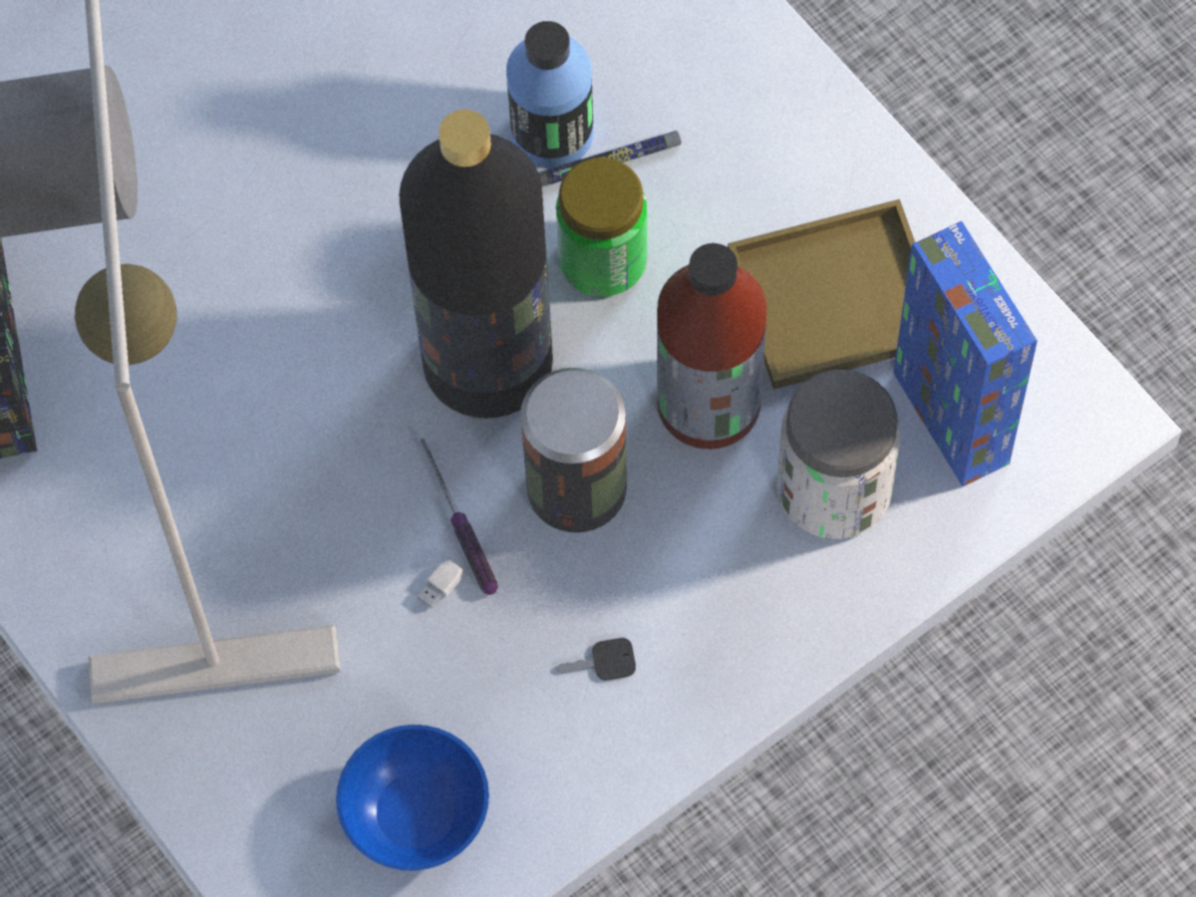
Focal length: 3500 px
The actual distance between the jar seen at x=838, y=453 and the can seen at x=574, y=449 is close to 0.5 ft.
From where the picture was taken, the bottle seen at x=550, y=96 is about 7.6 ft away.
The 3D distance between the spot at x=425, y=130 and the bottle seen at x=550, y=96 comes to 0.4 ft.
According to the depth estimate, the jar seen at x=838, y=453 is 7.2 ft from the camera.
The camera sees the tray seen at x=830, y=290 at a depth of 7.7 ft.
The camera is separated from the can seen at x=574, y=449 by 7.2 ft.
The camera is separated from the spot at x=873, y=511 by 7.4 ft.
